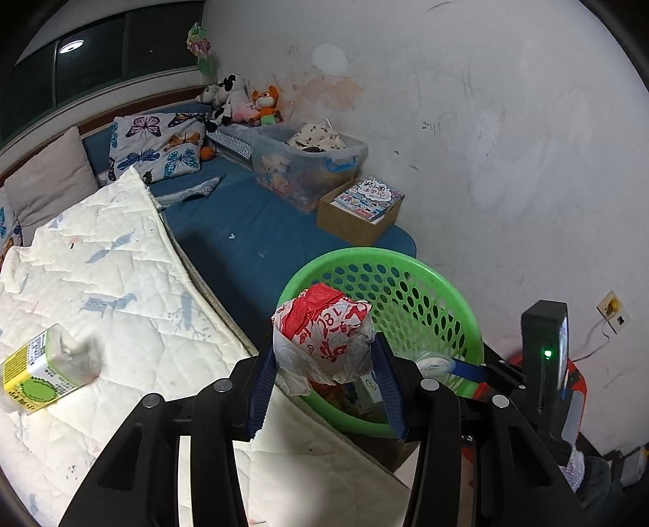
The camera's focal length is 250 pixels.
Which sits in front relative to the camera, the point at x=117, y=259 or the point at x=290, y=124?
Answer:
point at x=117, y=259
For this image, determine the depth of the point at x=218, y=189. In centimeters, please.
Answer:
97.5
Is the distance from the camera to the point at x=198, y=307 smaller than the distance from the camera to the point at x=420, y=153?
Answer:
yes
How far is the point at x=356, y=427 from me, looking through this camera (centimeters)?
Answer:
20.0
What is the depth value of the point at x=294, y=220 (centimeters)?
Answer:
86.6
